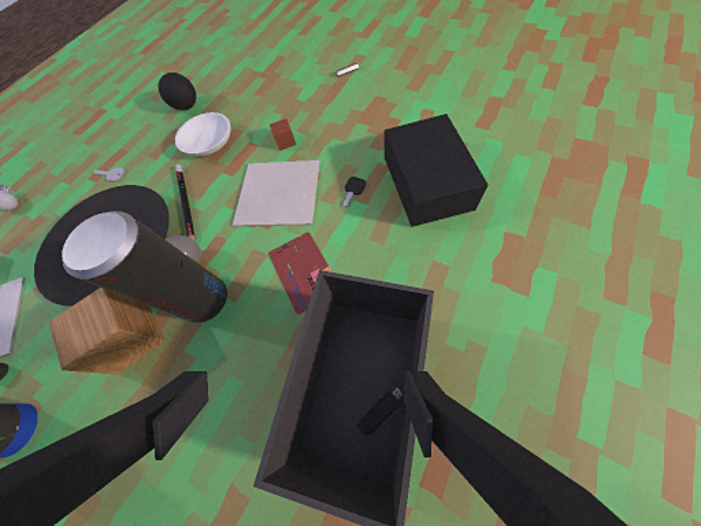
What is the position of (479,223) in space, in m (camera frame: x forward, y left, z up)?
(0.316, -0.144, 0.043)

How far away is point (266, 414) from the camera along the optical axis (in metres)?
0.258

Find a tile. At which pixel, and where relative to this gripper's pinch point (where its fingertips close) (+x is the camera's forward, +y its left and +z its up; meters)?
(278, 193), offset (0.241, 0.073, 0.141)

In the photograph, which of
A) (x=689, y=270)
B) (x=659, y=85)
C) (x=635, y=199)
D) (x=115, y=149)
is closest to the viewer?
(x=689, y=270)

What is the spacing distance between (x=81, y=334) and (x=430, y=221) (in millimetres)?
352

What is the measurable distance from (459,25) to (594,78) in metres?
0.230

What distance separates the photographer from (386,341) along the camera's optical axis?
0.888 ft

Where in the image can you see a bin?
[341,393]

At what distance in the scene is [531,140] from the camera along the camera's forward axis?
35.8cm

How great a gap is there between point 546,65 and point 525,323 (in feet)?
1.295

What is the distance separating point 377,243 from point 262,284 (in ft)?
0.447

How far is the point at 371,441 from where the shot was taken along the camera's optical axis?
23.8 cm

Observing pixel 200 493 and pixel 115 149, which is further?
pixel 115 149

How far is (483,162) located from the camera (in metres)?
0.351

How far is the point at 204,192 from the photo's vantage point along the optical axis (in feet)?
1.256

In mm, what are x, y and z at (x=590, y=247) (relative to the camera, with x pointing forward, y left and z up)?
(290, -246, 16)

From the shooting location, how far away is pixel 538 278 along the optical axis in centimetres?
28.3

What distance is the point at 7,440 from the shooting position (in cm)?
25.6

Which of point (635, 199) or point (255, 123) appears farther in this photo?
point (255, 123)

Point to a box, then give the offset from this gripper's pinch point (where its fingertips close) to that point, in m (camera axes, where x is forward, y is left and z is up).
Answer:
[433,170], offset (0.176, -0.106, 0.150)

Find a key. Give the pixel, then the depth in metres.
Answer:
(353, 188), 0.353 metres

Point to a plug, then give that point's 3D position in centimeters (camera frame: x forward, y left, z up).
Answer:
(379, 411), at (24.2, -2.5, -12.7)

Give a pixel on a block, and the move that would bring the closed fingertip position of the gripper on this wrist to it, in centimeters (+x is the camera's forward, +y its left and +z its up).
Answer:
[104,333], offset (12.5, 19.5, -0.9)
